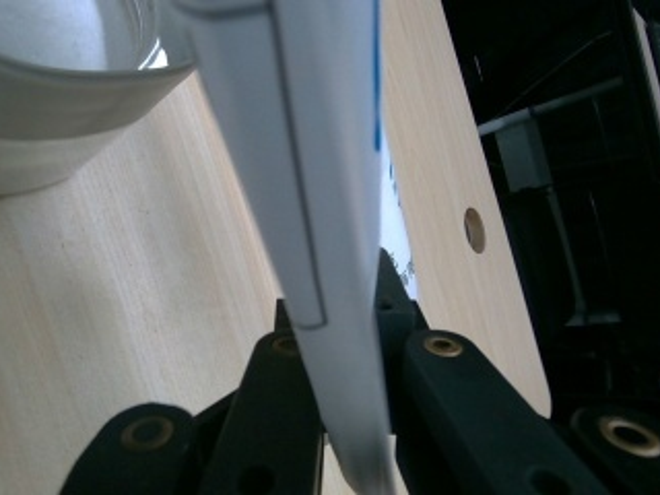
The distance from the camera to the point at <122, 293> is 7.5 inches.
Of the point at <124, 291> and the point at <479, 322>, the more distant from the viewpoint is the point at <479, 322>.
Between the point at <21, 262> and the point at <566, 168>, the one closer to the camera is the point at <21, 262>.
